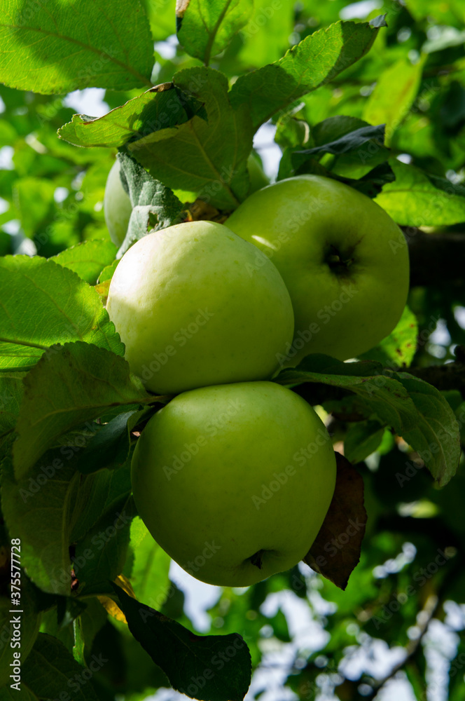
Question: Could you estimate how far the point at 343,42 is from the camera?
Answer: The camera is 0.369 m from the point at 343,42.

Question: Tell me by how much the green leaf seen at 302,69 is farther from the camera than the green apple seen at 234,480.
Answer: The green leaf seen at 302,69 is farther by 0.065 m.

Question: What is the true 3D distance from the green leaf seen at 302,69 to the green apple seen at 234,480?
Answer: Roughly 0.171 m in a straight line.

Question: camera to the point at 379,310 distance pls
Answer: I'd say 0.377 m.

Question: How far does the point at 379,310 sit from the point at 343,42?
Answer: They're about 0.107 m apart.

